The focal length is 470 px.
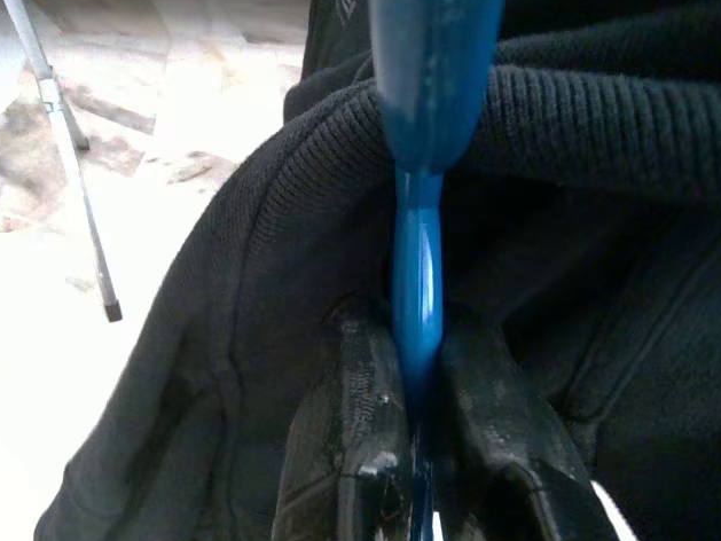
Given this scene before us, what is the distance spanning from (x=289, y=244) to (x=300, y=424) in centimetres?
3.7

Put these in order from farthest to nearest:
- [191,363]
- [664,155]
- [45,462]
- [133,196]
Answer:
[133,196], [45,462], [191,363], [664,155]

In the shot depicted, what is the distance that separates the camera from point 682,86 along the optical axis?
6.0 cm

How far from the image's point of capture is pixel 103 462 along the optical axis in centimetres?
13.9

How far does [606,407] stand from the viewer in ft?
0.318

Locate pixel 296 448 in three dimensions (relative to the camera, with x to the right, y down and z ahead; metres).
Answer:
(-0.009, 0.024, 0.062)

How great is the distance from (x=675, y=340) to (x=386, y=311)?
5.5 cm

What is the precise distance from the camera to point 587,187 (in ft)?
0.218

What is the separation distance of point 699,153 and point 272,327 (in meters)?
0.085

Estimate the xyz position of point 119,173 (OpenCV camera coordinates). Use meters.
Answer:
(-0.488, -0.197, 0.941)

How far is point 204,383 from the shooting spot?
12.3 cm

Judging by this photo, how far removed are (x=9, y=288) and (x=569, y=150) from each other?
942mm

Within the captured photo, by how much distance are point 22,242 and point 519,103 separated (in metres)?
0.980

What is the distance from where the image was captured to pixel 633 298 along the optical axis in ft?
0.290

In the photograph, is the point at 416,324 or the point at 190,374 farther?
the point at 190,374

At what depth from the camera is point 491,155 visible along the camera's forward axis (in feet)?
0.225

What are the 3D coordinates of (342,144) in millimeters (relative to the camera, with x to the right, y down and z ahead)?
(-3, -21, 77)

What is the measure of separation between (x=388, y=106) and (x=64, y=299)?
0.886 metres

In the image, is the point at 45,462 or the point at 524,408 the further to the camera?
the point at 45,462

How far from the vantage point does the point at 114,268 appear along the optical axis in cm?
83.5

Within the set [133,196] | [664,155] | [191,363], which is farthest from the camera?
[133,196]

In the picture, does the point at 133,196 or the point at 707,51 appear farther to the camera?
the point at 133,196

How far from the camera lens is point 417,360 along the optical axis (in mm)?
75
